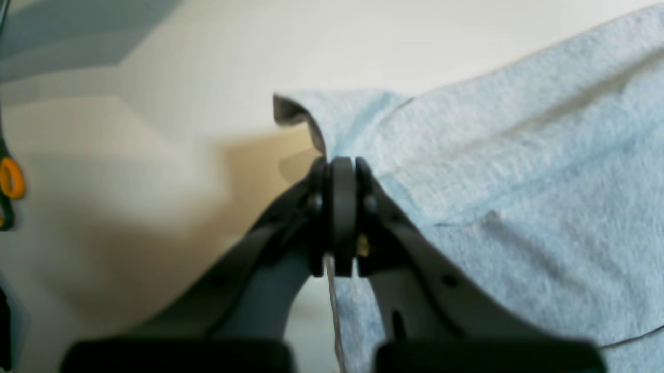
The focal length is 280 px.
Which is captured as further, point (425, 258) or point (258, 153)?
point (258, 153)

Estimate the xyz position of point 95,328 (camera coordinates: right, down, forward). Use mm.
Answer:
(-245, 141, 281)

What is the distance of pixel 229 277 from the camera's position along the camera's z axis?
6.5 cm

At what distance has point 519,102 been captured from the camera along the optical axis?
17.6 centimetres

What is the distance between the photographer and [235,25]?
24.3cm

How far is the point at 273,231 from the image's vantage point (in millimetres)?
82

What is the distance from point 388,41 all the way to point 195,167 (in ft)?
0.633

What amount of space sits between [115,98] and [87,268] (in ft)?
0.569

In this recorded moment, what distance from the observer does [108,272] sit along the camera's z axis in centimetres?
27.7

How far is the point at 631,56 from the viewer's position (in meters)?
0.170

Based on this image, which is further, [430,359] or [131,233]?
[131,233]

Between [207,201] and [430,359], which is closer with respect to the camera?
[430,359]

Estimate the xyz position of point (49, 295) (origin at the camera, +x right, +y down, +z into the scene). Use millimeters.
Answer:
(-308, 114, 295)

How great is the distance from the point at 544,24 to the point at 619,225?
0.136 meters

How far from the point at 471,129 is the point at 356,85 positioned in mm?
88

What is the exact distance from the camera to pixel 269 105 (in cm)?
23.3

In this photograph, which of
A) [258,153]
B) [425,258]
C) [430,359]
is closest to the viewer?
[430,359]

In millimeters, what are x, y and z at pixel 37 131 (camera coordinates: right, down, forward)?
(-324, -62, 298)

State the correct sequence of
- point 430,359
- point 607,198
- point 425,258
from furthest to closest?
point 607,198, point 425,258, point 430,359

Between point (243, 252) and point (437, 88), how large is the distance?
0.176 metres

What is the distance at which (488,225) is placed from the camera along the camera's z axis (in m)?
0.177

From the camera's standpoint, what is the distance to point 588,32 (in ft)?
0.575

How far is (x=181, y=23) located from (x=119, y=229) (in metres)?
0.205
